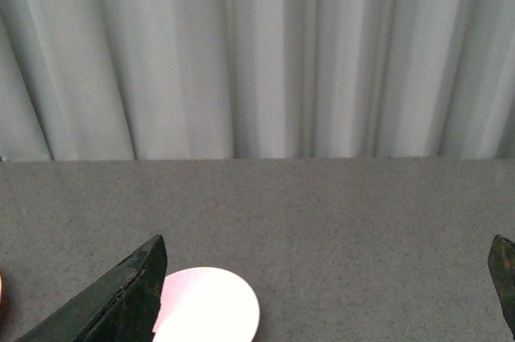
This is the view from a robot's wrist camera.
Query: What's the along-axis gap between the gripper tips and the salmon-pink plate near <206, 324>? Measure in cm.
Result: 19.2
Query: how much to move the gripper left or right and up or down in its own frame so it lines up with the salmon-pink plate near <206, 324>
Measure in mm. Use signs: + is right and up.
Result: -94, -289
